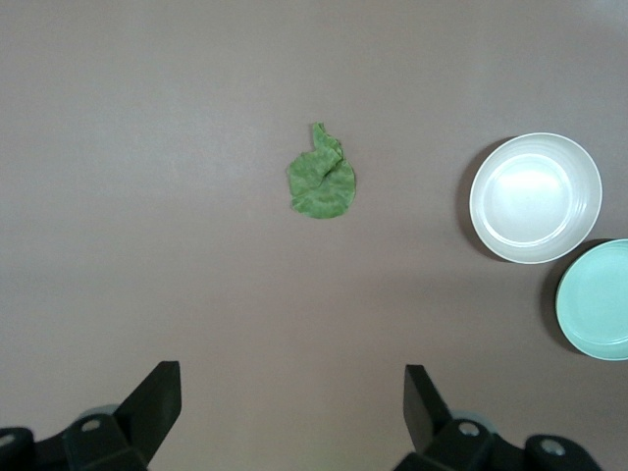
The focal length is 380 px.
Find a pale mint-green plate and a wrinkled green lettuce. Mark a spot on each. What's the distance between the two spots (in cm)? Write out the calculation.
Pale mint-green plate: at (592, 296), depth ≈ 60.6 cm
Wrinkled green lettuce: at (321, 177), depth ≈ 58.3 cm
Gap in the image plane ≈ 47.5 cm
Depth gap = 60.6 - 58.3 = 2.3 cm
Total distance = √(gap in the image plane² + depth gap²) = √(47.5² + 2.3²) = 47.6 cm
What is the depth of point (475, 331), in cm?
62.5
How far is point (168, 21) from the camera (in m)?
0.565
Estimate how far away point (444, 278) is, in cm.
61.3
